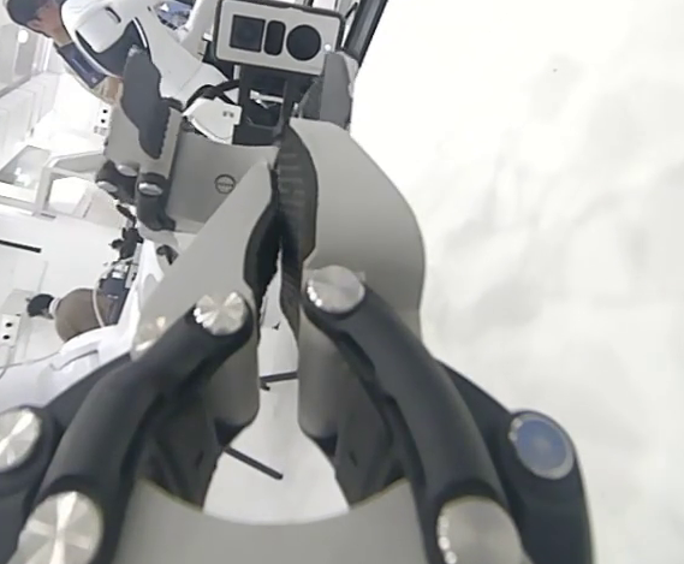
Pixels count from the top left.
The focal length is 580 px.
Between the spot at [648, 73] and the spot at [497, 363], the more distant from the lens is the spot at [497, 363].
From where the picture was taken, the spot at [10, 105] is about 551.6 cm away.
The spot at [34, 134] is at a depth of 588.3 cm.
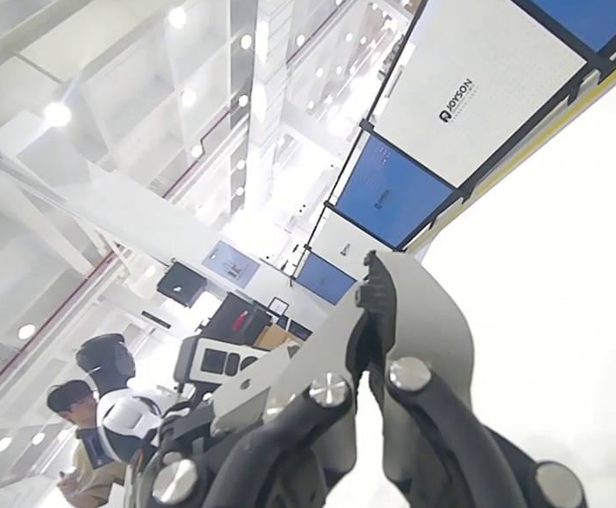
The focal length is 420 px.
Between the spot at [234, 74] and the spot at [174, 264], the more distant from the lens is the spot at [234, 74].
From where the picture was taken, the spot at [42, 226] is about 717.7 cm away.
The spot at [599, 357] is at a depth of 20.5 cm.
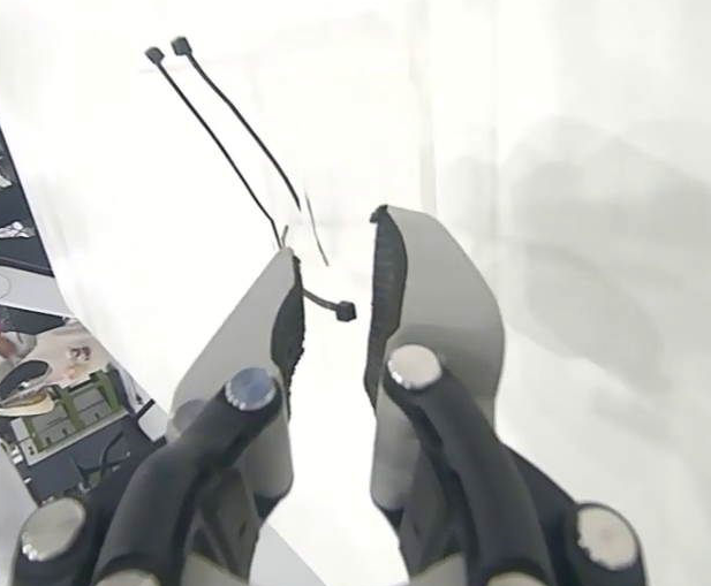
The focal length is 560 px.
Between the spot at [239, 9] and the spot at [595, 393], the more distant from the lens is the spot at [239, 9].
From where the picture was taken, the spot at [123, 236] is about 41.6 cm away.
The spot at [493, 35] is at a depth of 12.0 cm.
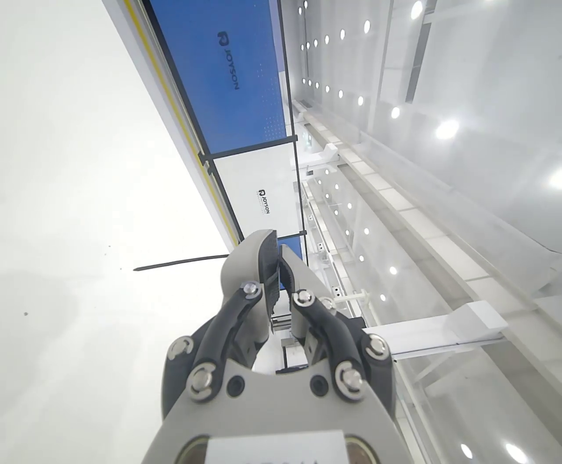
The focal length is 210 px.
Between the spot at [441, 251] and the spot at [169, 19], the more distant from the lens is the spot at [441, 251].
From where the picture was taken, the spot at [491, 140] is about 261.6 cm away.
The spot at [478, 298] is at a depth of 249.5 cm.
